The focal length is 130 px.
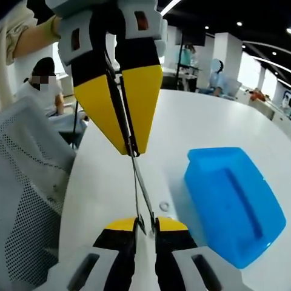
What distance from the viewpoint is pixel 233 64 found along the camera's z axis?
2.475 m

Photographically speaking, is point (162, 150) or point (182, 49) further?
point (182, 49)

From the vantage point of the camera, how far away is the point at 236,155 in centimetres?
19.1

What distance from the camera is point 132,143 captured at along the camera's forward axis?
0.071 metres

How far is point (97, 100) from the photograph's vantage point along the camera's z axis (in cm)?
6.1

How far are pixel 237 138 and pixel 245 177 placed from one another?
209mm

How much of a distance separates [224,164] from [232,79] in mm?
2306

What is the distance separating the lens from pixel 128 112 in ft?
0.206

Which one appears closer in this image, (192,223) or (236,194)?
(192,223)

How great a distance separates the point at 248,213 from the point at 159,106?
0.415 metres

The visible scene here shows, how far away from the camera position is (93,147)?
0.826 ft

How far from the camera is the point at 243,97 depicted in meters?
2.180

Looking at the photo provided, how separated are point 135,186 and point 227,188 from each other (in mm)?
156

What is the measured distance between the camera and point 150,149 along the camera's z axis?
0.256m

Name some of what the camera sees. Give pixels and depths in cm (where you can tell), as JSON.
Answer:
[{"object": "tweezers", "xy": [138, 176]}, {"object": "blue container", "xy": [234, 203], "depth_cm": 15.6}, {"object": "mesh-backed chair", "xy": [16, 200]}]

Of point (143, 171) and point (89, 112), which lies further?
point (143, 171)

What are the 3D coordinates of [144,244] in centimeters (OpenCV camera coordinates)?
(-0.1, 11.7, 11.9)

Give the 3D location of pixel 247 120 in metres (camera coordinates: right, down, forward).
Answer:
(0.499, -0.135, 0.474)
